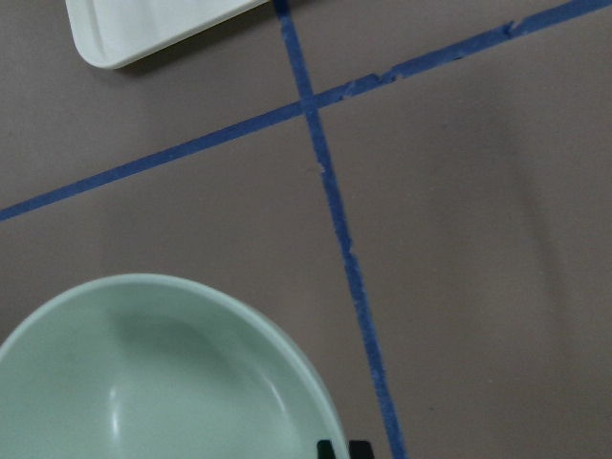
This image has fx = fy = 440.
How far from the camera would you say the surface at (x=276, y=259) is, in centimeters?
Approx. 32 centimeters.
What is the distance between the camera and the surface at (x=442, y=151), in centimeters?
Approx. 28 centimeters.
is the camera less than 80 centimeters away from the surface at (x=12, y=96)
Yes.
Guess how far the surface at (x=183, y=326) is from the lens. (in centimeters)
Approx. 19 centimeters.
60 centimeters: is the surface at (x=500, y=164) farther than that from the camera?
No.
